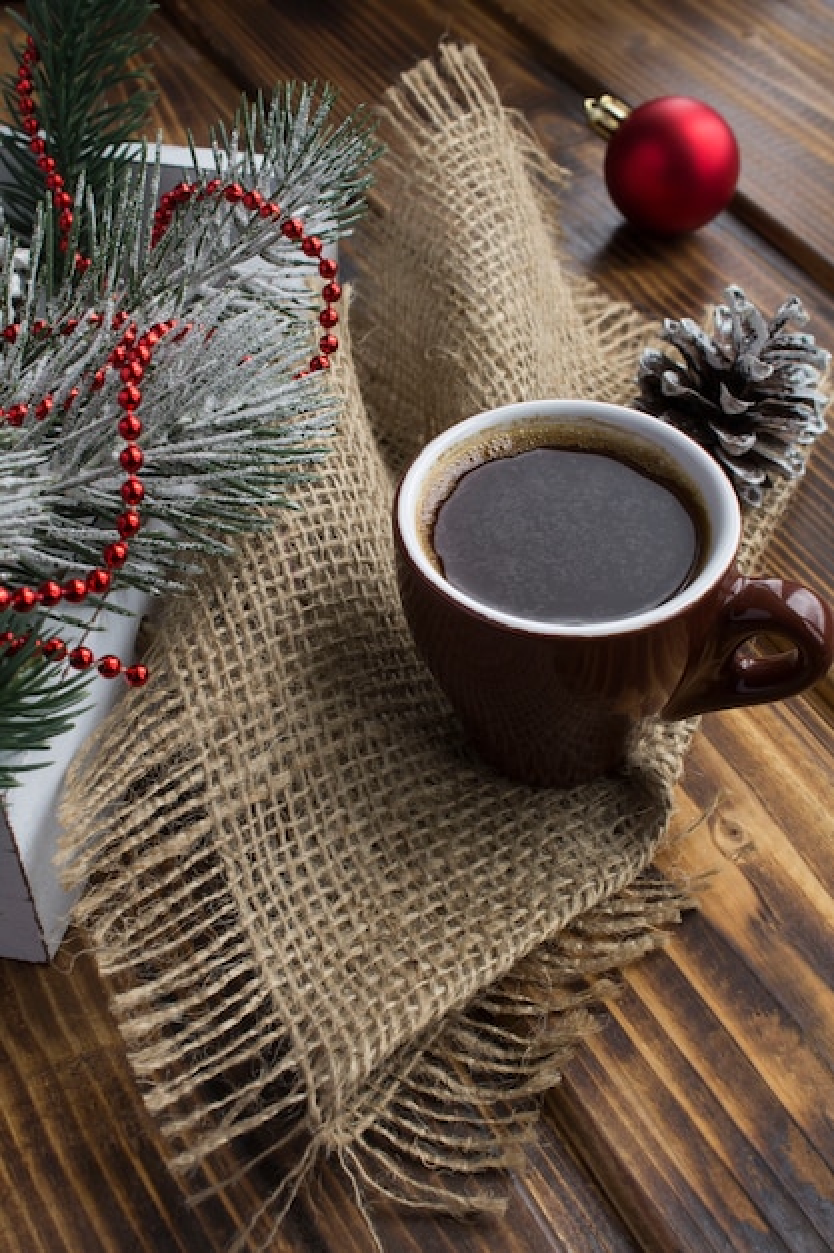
Prompt: Looking at the picture, what's the actual width of the red christmas ball ornament near (667,161) (meters)?
Response: 0.04 meters

Prompt: The red christmas ball ornament near (667,161) or the black coffee near (567,537): which one is nearer the camera?
Response: The black coffee

Prompt: Estimate the white pine cone near (741,389)'s real width, not how big it looks in the image. Report lengths in meters.
Response: 0.05 meters

Prompt: Find the distance between the cup rim near (599,419) and the camera. Report lengths in meters.
Response: 0.56 meters

Prompt: Judging from the image, how far is the red christmas ball ornament near (667,161) from the black coffee near (567,537) (meters)?
Response: 0.21 meters

Prompt: How long is the cup rim near (599,419) (meters)?
Response: 0.08 meters

Prompt: What is the true length of the black coffee near (567,537), not its size in pixels (meters)?
Response: 0.06 meters

Prompt: Along the viewing direction, how far away is the white pine cone near (741,389) (meters)?
Response: 0.62 meters

